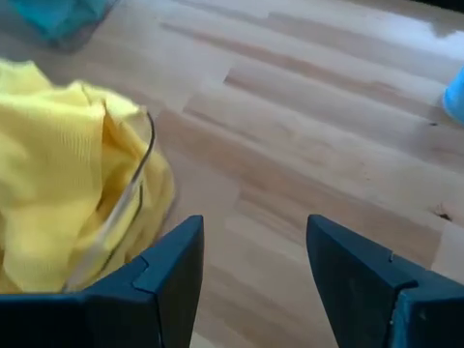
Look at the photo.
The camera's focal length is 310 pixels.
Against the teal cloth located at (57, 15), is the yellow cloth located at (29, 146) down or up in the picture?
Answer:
Down
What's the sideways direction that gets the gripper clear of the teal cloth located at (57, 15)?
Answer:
Right
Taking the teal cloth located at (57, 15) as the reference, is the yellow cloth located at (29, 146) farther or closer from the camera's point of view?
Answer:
Closer
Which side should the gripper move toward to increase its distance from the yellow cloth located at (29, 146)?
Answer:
Right
